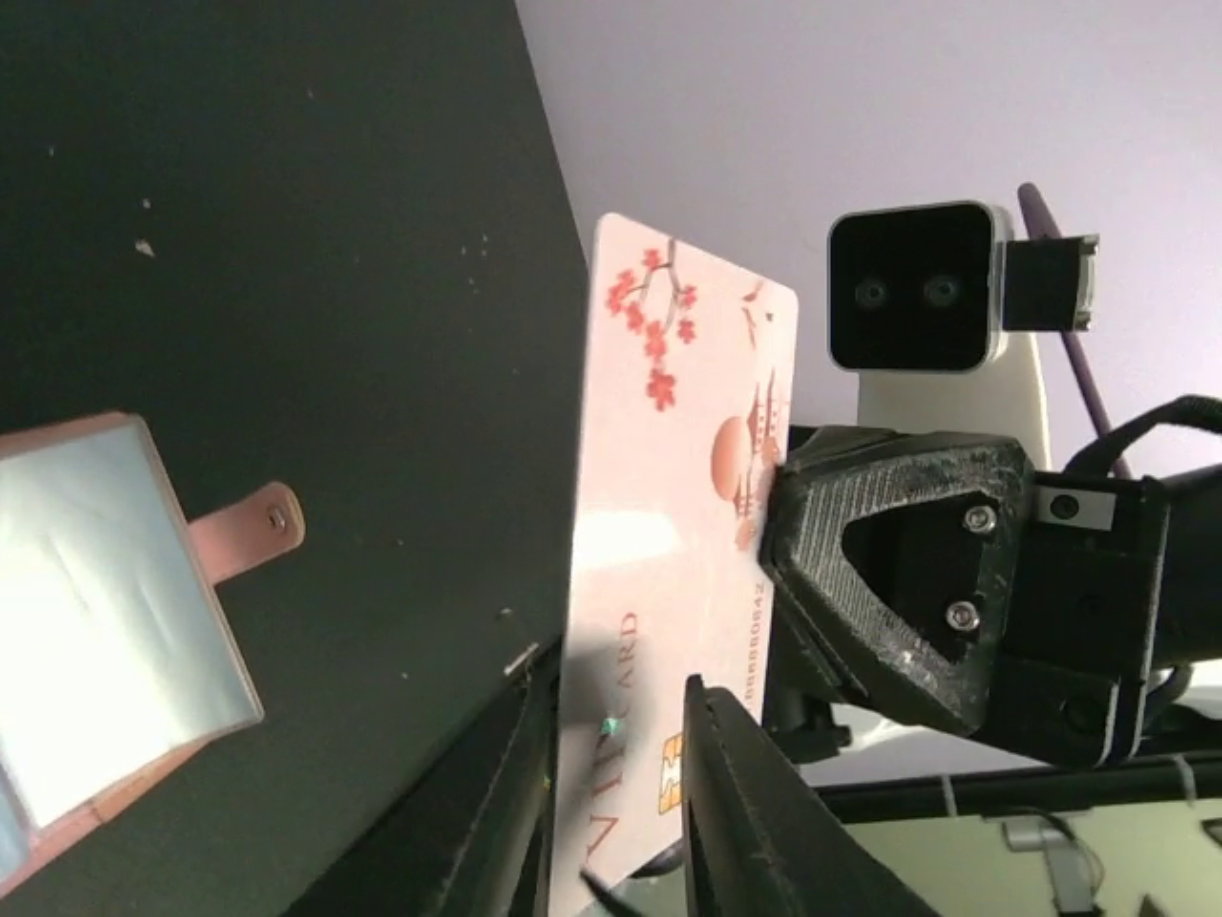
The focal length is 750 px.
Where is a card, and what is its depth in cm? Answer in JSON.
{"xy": [694, 335], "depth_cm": 10.2}
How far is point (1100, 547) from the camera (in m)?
0.17
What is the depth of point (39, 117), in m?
0.23
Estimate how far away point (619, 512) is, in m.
0.10
